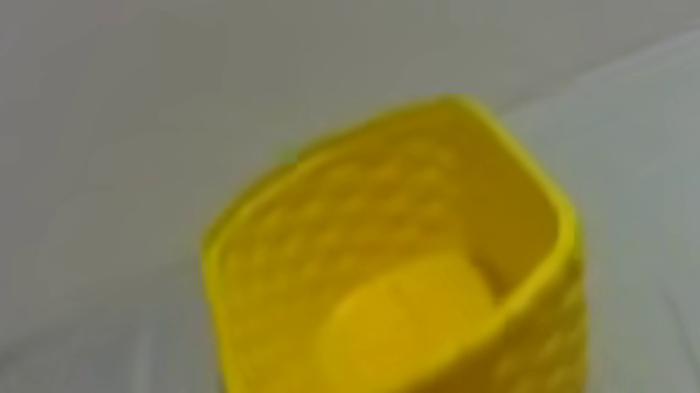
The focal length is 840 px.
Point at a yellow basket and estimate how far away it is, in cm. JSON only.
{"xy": [391, 257], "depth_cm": 59.2}
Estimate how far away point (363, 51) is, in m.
0.663
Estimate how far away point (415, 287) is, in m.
0.581
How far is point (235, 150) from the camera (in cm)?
68.4
